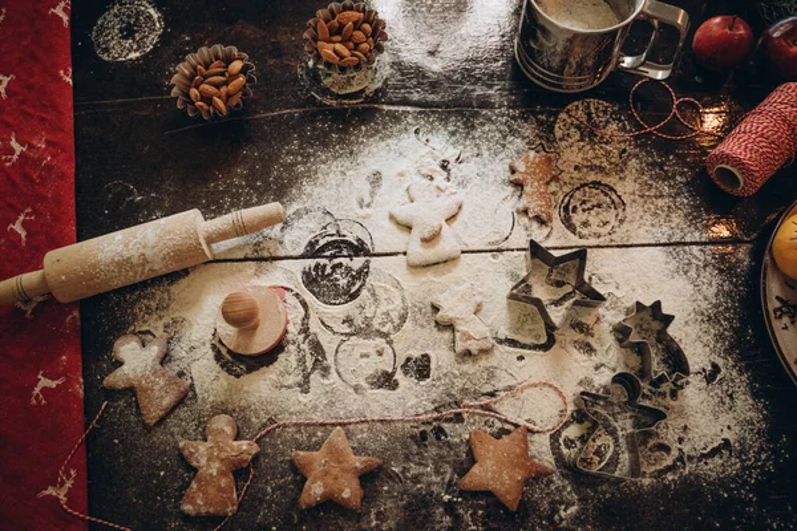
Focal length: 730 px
I need the width of the wooden cookie stamp. -> Approx. 71mm
Estimate the red apple at pixel [721, 43]'s real width, not how big it looks in the image. -> Approx. 65mm
How wide do my fingers need to spread to hold the metal cookie cutter at pixel [615, 429]? -> Approx. 73mm
Please determine how far apart the metal cookie cutter at pixel [615, 429] and the red apple at pixel [721, 43] are. -> Approx. 404mm
